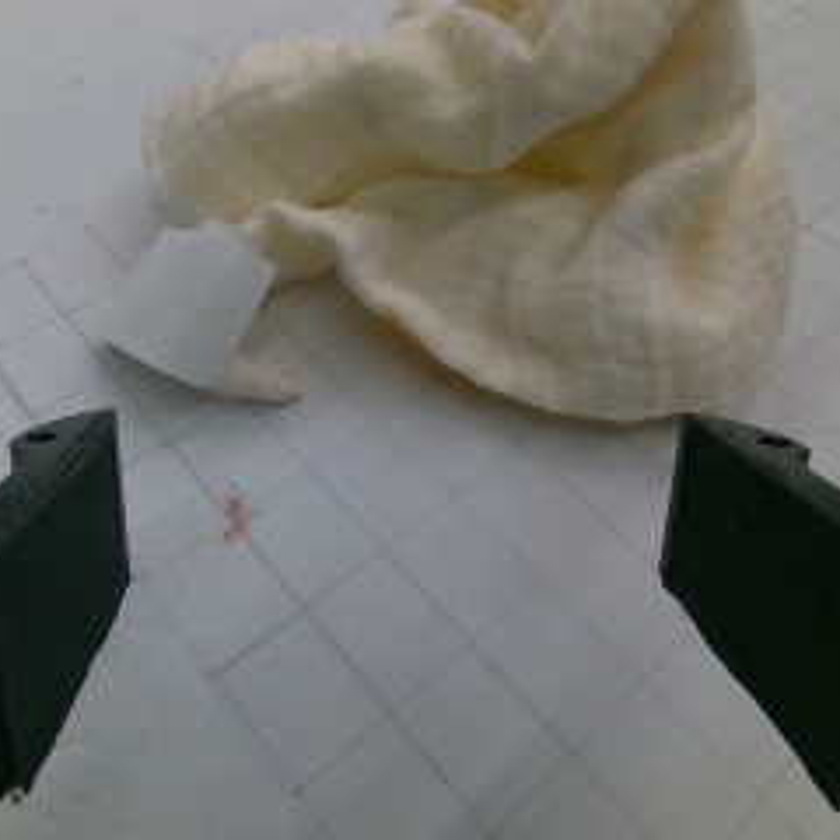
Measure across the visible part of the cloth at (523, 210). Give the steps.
Physical size ≈ 14.4 cm
Opposite edges: (169, 210), (792, 210)
Size in pixels = 792 - 169 = 623 px
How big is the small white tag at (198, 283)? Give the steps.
Physical size ≈ 3.5 cm
Opposite edges: (154, 364), (230, 226)
Size in pixels = √((230 - 154)² + (364 - 226)²) = 158 px
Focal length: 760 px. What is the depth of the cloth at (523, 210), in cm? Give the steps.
Depth = focal length × physical size / size in pixels = 760 × 14.4 / 623 = 17.6 cm
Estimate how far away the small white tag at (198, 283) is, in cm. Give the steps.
Depth = focal length × physical size / size in pixels = 760 × 3.5 / 158 = 16.8 cm
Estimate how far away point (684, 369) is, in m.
0.156
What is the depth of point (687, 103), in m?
0.154
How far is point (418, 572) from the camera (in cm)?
14.5
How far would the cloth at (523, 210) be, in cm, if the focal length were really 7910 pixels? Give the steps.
Depth = focal length × physical size / size in pixels = 7910 × 14.4 / 623 = 182.8 cm
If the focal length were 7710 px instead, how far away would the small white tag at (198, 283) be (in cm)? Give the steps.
Depth = focal length × physical size / size in pixels = 7710 × 3.5 / 158 = 170.8 cm
